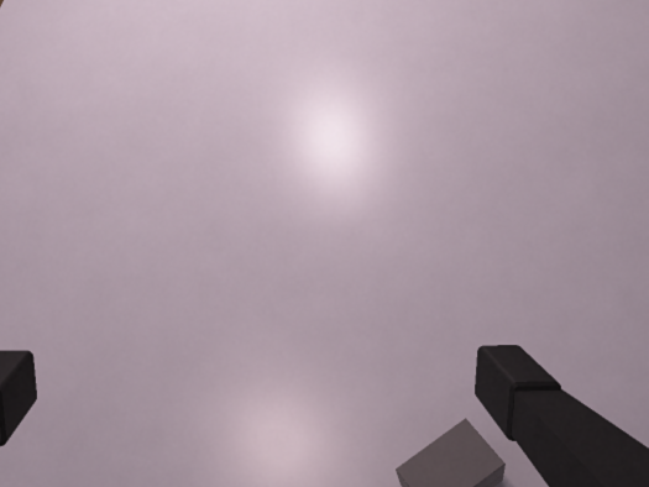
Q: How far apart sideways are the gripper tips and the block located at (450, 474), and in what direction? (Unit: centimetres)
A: Right by 11.5cm
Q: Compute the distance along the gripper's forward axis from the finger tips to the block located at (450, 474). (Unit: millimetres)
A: 265mm
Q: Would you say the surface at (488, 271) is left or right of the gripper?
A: Right
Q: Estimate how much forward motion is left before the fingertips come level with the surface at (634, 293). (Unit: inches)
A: 13.9in
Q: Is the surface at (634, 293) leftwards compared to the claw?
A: No
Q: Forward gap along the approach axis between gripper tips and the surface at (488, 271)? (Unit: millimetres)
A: 390mm
